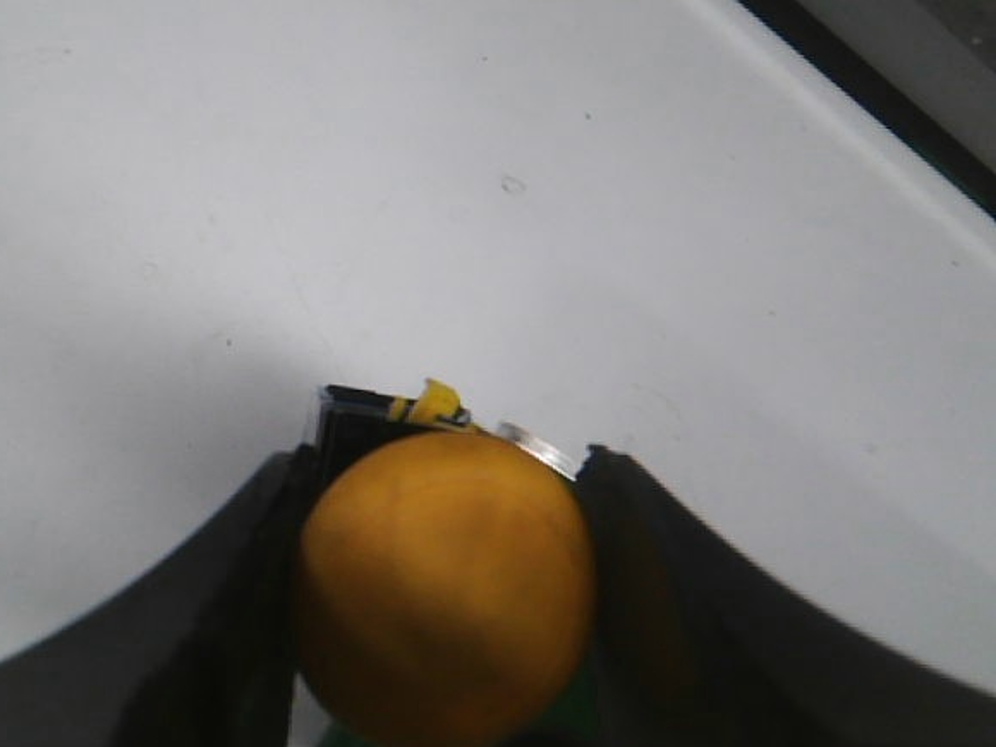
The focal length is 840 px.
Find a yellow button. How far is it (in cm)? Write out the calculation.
Position in the image: (445, 593)
Edge pixels: (296, 593), (593, 593)
Size in the image = 593 − 296 = 297 px
Real size ≈ 3.7 cm
Distance = focal length × real size / size in the image = 840 × 3.7 / 297 = 10.5 cm
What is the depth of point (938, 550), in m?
0.341
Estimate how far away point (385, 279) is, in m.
0.287
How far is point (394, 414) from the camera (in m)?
0.148
